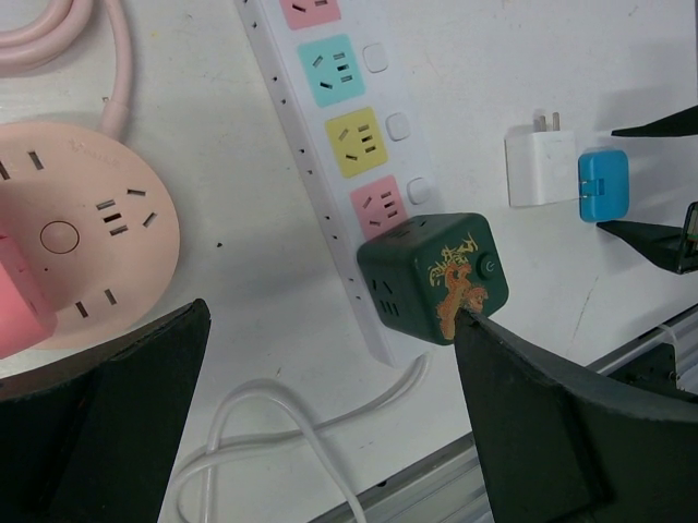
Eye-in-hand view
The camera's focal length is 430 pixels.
Measured from the gripper's fingertips, the farther of the round pink socket hub at x=88, y=213 and the white adapter at x=541, y=157 is the white adapter.
Pushing the white adapter at x=541, y=157 to the dark green cube adapter at x=432, y=267 moves it, in depth from the camera, closer
In this picture, the round pink socket hub at x=88, y=213 is positioned, with respect to the power strip at x=331, y=68, to the left.
In the image, the sideways direction away from the dark green cube adapter at x=432, y=267 for the gripper is left.
The vertical direction in the picture that takes the dark green cube adapter at x=432, y=267 to the power strip at x=331, y=68 is up.
